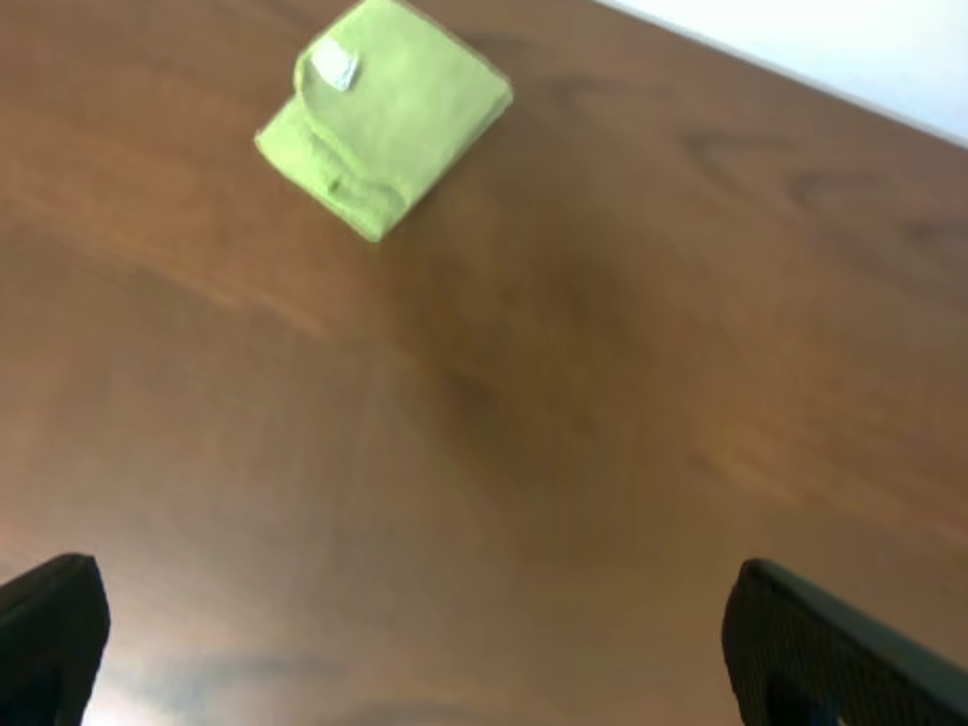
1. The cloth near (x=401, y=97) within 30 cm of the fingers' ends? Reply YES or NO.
NO
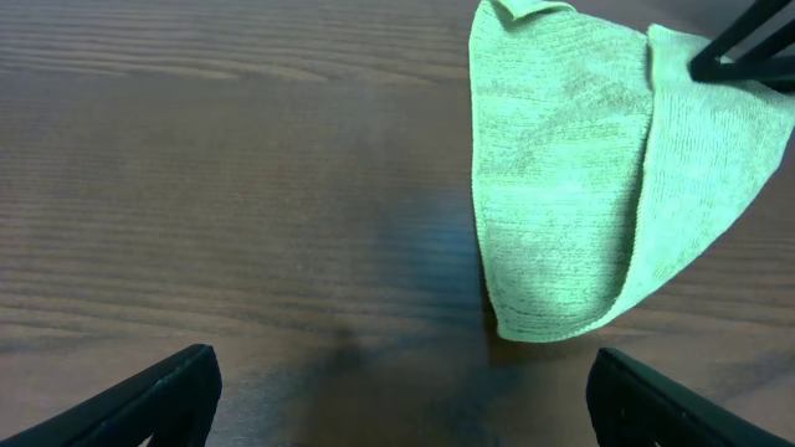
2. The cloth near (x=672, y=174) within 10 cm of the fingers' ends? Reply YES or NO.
NO
